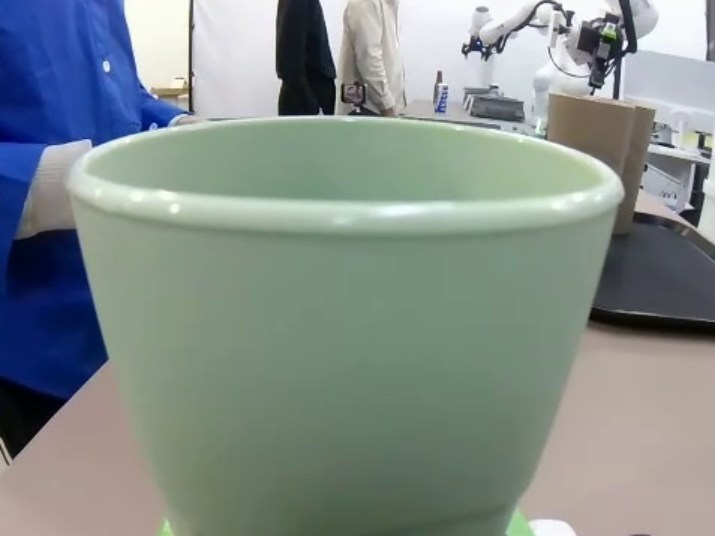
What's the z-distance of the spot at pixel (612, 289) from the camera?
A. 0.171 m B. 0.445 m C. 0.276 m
B
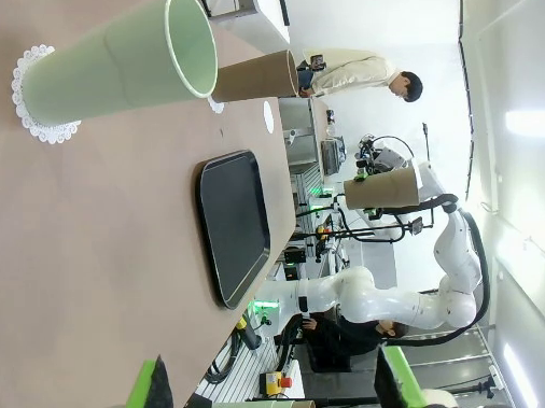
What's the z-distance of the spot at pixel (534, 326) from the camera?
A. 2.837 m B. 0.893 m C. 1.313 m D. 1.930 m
A
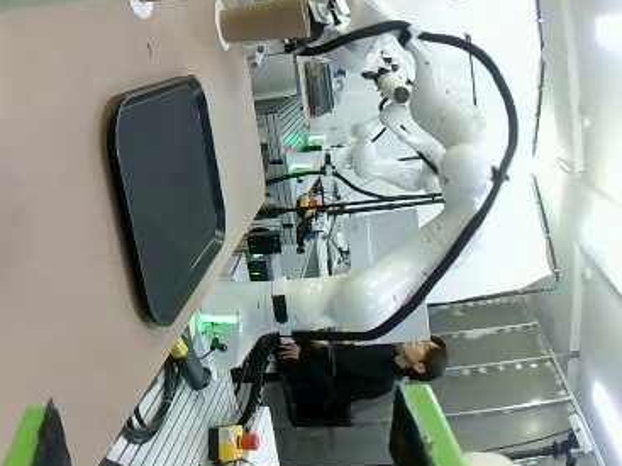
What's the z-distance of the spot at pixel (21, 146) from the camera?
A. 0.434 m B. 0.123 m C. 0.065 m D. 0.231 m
A
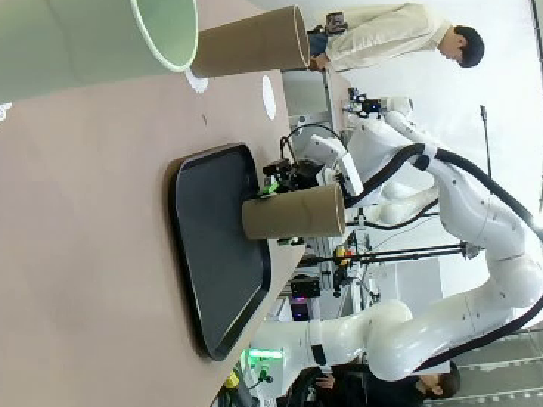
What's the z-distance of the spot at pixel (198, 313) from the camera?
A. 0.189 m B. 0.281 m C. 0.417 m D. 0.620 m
D
